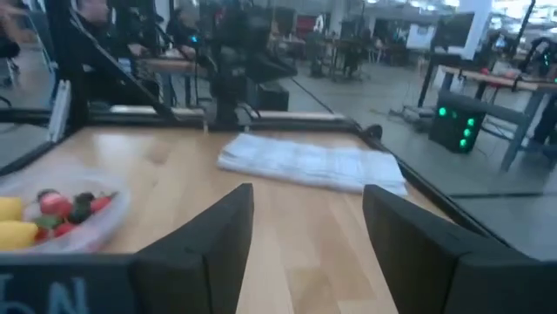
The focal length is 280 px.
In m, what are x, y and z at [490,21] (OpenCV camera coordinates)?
(2.373, -1.481, 3.091)

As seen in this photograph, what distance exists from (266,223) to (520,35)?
383.9cm

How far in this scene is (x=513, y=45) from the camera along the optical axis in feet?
9.616

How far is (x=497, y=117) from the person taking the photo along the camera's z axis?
284.9 cm

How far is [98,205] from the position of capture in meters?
0.345

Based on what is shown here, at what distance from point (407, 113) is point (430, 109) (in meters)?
0.281

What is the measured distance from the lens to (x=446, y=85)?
3517mm

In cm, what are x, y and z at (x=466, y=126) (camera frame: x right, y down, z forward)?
(204.8, -30.3, 300.4)

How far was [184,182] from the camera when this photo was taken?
1.589 ft

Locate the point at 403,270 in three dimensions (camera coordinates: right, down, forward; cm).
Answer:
(3.5, 3.2, 7.7)

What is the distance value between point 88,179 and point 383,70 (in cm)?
492.1

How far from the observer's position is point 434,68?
12.273 feet

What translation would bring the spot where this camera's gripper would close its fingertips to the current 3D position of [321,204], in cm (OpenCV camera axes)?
(6.2, 6.1, 34.8)

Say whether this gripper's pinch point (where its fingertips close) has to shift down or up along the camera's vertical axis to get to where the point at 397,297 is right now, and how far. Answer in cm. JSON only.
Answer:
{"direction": "down", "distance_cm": 2.3}

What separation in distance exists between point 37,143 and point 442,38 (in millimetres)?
4064

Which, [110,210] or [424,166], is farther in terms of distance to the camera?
[424,166]

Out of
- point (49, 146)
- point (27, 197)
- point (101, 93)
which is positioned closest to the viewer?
point (27, 197)

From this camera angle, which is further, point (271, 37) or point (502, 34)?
point (502, 34)

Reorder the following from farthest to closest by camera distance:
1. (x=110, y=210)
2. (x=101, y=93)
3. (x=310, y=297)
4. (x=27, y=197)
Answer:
(x=101, y=93), (x=27, y=197), (x=110, y=210), (x=310, y=297)

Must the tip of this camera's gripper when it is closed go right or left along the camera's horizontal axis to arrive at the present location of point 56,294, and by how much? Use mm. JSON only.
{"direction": "left", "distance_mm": 39}

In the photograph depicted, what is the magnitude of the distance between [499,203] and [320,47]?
3.353 meters

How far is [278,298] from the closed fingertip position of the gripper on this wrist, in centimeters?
22.2

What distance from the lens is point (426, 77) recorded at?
3.870 m

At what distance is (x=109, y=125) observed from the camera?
2.341 ft

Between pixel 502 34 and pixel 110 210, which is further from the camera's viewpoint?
pixel 502 34

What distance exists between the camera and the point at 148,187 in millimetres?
460

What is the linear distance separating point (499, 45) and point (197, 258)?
13.232 ft
